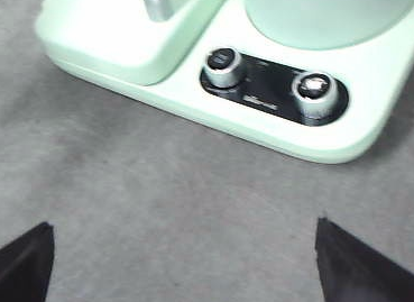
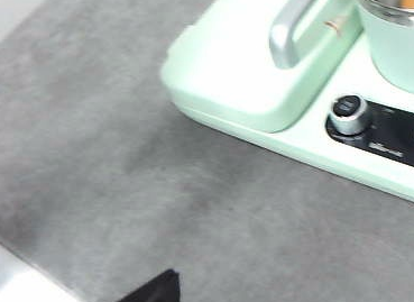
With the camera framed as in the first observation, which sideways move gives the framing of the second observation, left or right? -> left
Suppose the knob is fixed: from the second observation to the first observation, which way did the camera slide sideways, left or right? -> right
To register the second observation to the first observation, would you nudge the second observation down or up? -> up
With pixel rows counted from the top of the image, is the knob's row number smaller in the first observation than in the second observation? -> yes
